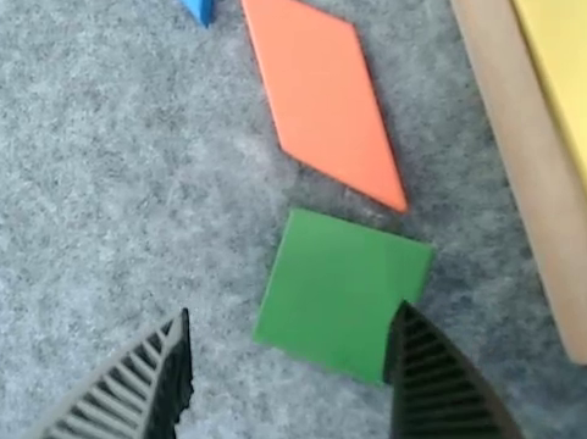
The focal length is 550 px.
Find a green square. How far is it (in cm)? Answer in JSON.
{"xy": [343, 274], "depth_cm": 13.4}
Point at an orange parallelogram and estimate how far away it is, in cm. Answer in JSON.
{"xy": [327, 118], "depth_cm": 13.7}
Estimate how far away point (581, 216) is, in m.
0.123
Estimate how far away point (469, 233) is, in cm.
13.6
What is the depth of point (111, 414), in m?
0.090
